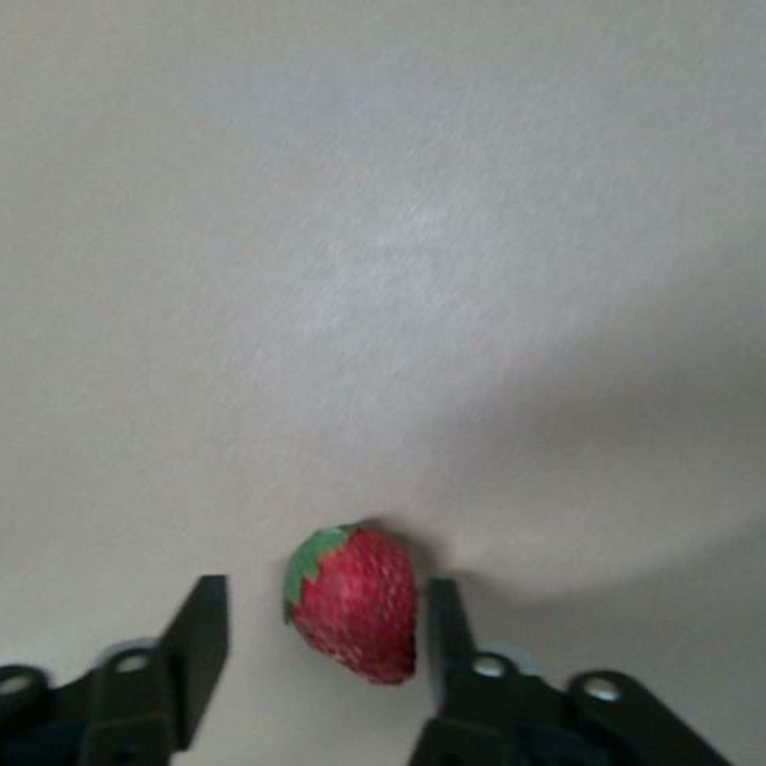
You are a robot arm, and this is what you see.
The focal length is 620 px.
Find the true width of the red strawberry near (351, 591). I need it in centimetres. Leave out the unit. 3.5
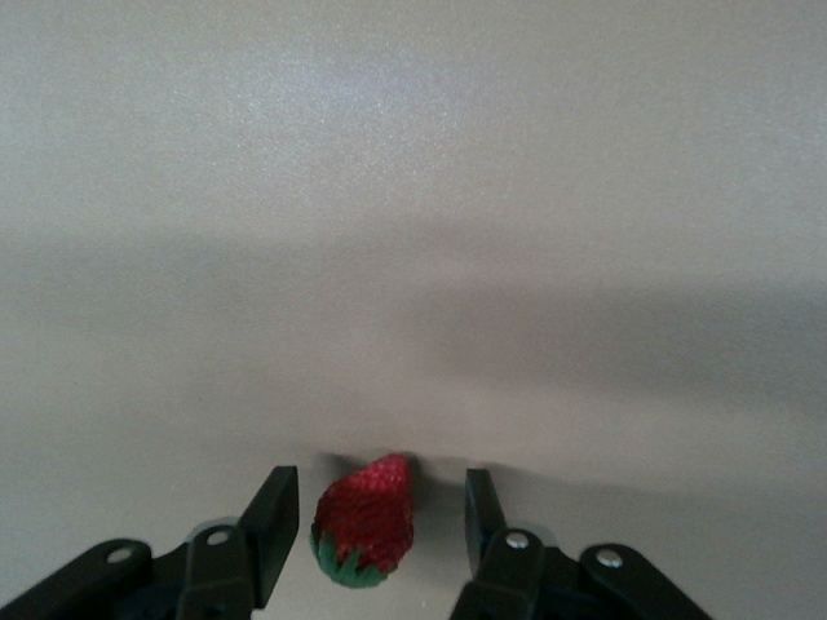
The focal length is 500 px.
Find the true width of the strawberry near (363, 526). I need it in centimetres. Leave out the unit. 2.9
